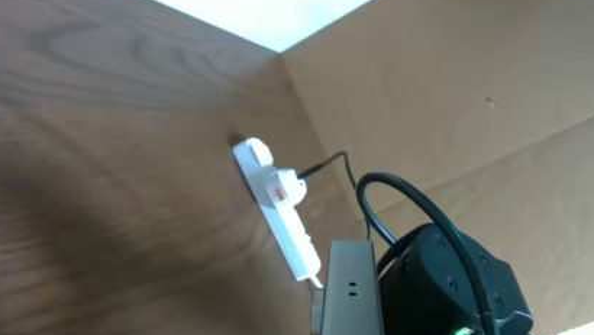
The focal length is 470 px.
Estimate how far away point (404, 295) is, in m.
0.212
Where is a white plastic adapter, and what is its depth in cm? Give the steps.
Pixel: (278, 190)
Edge pixels: (253, 138), (319, 268)
Size in the image = sqrt((319 - 253)^2 + (268 - 138)^2) = 146 px
Physical size: about 20.4 cm
Depth = focal length * physical size / size in the image = 470 * 20.4 / 146 = 65.7 cm
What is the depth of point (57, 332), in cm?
30.0
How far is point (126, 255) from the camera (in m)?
0.383
